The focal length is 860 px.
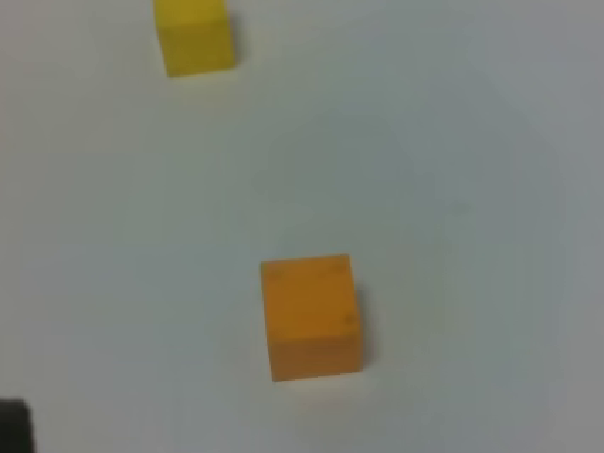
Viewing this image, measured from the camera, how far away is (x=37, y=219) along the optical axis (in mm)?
435

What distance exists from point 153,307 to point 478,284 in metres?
0.15

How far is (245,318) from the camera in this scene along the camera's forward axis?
1.309 feet

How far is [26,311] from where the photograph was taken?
402 mm

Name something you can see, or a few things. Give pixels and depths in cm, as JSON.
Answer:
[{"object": "orange block", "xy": [309, 317], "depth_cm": 35.8}]

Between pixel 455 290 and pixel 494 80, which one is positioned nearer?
pixel 455 290

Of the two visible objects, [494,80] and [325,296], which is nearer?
[325,296]

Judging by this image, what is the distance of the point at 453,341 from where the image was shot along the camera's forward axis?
0.39 meters

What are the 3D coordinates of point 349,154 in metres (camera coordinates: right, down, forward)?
(0.025, -0.039, 0.461)

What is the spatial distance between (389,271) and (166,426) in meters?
0.13

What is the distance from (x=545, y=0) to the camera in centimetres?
53.8

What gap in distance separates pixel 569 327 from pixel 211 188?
0.19 m

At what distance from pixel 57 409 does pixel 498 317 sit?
200 millimetres

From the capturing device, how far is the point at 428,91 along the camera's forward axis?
0.49 meters

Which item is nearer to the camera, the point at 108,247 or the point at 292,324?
the point at 292,324

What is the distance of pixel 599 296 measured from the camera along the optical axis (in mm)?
407

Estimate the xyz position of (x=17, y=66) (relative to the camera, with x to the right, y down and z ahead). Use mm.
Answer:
(-165, -93, 503)

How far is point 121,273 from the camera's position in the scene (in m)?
0.41
